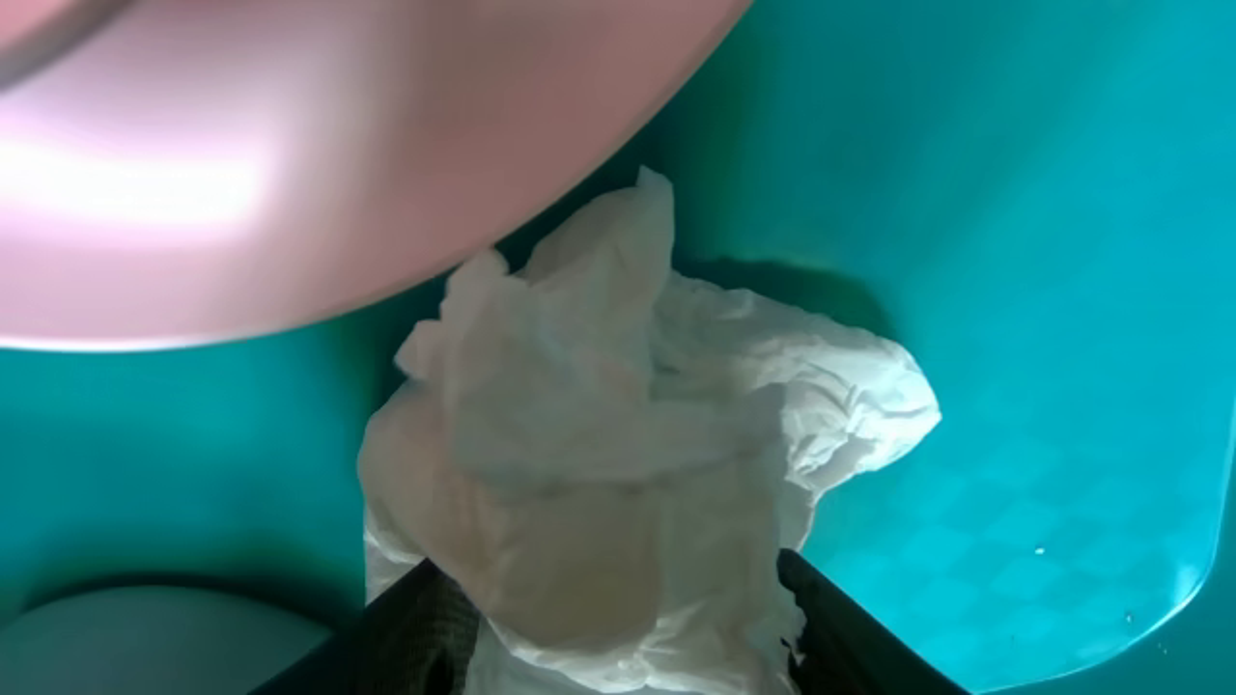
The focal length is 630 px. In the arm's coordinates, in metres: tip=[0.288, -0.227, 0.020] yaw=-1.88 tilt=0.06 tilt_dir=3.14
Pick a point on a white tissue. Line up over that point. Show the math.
White tissue: pixel (615, 441)
Going straight down, the gripper lands at: (612, 463)
Gap right in the picture ≈ 0.000 m
Gap up in the picture ≈ 0.029 m
Picture right, in the arm's axes = (cos(yaw), sin(yaw)) = (cos(-1.88), sin(-1.88)) = (-0.304, -0.953)
Picture up, in the arm's axes = (-sin(yaw), cos(yaw)) = (0.953, -0.304)
Move = gap right × picture right + gap up × picture up = 0.000 × (-0.304, -0.953) + 0.029 × (0.953, -0.304) = (0.028, -0.009) m
Target = tip + move = (0.288, -0.227) + (0.028, -0.009) = (0.316, -0.236) m
Distance to move = √(0.028² + (-0.009)²) = 0.029 m
Lined up already (within 0.02 m)? 0.029 ≥ 0.02, so no
